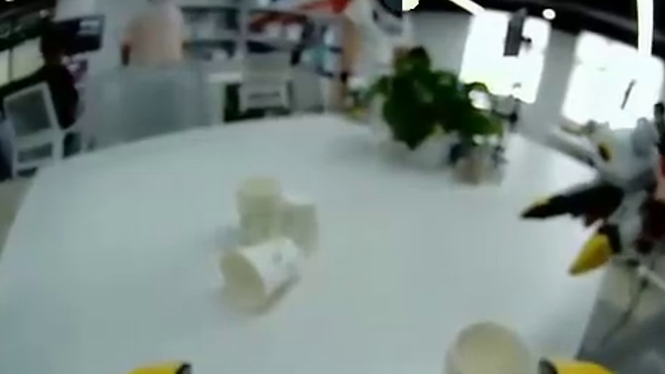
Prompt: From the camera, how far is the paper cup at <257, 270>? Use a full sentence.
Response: The paper cup at <257, 270> sits 33.1 cm from the camera.

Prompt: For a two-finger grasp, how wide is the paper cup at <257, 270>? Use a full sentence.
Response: The paper cup at <257, 270> has a width of 6.5 cm.

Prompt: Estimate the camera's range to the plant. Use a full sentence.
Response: The plant is at a depth of 70.5 cm.

